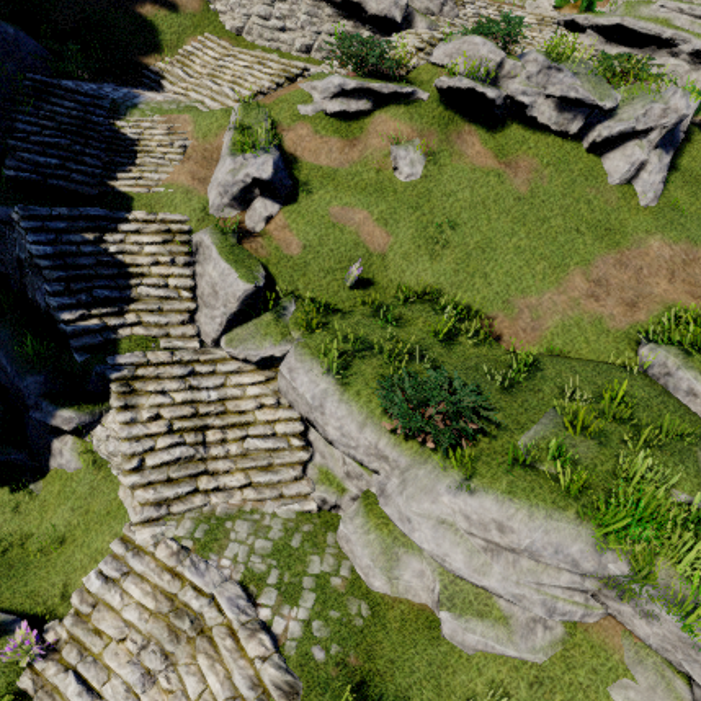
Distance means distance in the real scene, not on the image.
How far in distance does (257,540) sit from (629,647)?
6201mm

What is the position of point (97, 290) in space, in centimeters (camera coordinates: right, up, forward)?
(-583, 139, 1163)

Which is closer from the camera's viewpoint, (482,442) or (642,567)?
(642,567)

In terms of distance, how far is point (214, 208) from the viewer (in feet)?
44.8

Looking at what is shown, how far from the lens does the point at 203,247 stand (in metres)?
12.9

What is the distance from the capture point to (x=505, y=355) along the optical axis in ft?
41.4

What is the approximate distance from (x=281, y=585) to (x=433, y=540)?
280 centimetres

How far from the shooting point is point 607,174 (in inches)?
645

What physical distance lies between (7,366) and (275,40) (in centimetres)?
1621

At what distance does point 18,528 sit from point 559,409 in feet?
37.0

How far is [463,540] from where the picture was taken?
27.4ft

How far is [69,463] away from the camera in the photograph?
418 inches

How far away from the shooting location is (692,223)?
16.2 metres

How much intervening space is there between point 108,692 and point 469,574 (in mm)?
5865

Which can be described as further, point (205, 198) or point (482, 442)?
point (205, 198)

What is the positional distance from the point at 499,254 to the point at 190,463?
9.76 metres

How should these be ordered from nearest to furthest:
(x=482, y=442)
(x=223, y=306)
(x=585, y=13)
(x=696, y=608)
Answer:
(x=696, y=608) → (x=482, y=442) → (x=223, y=306) → (x=585, y=13)

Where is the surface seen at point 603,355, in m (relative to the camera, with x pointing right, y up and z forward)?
(6.20, -0.11, 13.33)

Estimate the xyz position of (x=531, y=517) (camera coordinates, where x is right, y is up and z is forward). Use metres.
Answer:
(2.64, -2.45, 7.90)

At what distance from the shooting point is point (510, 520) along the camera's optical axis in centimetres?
803

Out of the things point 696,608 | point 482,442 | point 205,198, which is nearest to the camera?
point 696,608

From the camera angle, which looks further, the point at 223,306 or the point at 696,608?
the point at 223,306

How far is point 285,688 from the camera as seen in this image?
7.62 m
